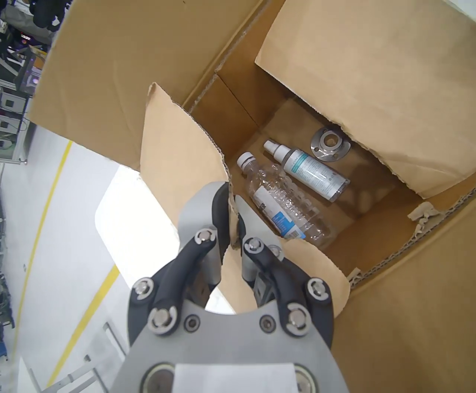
- Is the round metal flange near (331, 143) closer to the image's left edge than to its right edge?
= no
- Suppose a robot drags the round metal flange near (331, 143) a little to the right. Relative to the image, is that toward the centre or away from the centre?
= away from the centre
